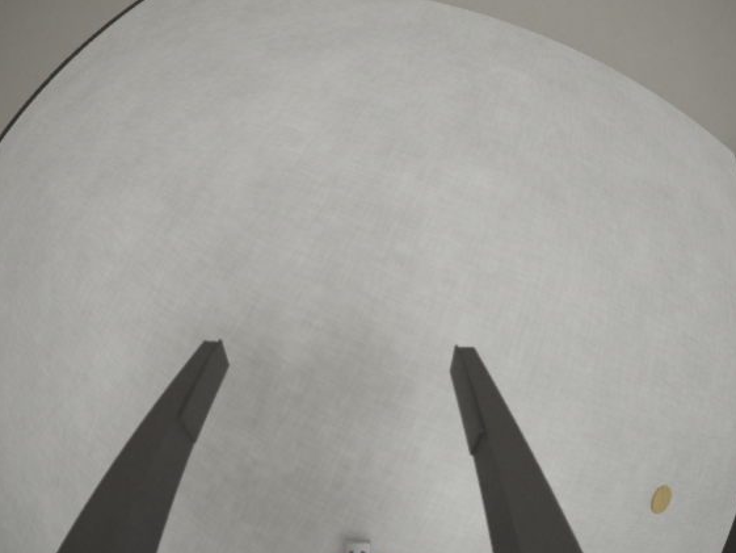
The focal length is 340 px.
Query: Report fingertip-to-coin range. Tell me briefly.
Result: approx 217 mm
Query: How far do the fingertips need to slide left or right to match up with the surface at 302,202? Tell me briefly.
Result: Around 30 mm to the left.
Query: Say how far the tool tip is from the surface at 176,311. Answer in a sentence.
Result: That's about 123 mm.
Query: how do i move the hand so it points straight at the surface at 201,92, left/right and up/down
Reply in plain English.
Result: 137 mm to the left and 97 mm up, then it's aligned.
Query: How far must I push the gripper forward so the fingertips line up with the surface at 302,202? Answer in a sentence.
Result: That'd be 115 mm.
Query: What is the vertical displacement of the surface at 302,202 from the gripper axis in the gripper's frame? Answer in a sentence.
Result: Shift 16 mm up to line up.
